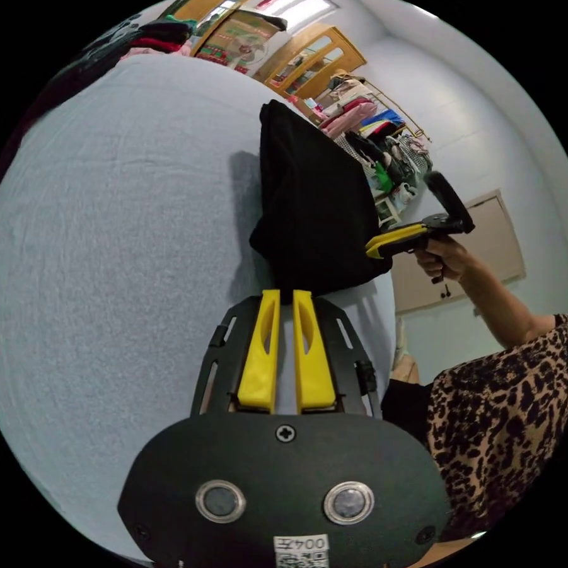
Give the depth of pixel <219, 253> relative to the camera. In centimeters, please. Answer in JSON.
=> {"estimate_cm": 17.1}
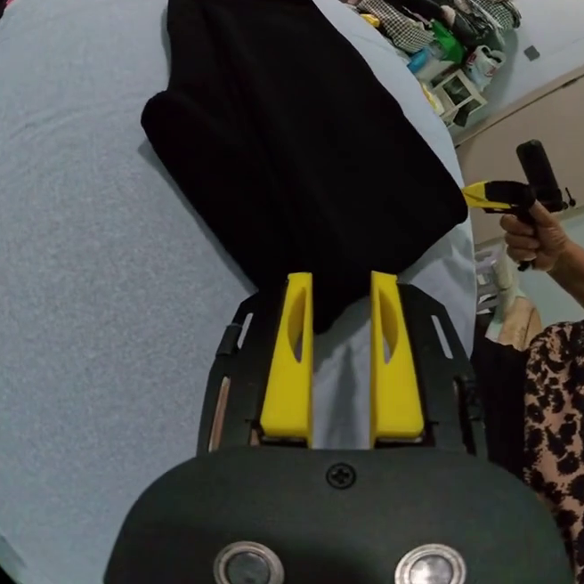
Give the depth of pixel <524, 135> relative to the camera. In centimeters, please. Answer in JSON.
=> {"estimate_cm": 112.3}
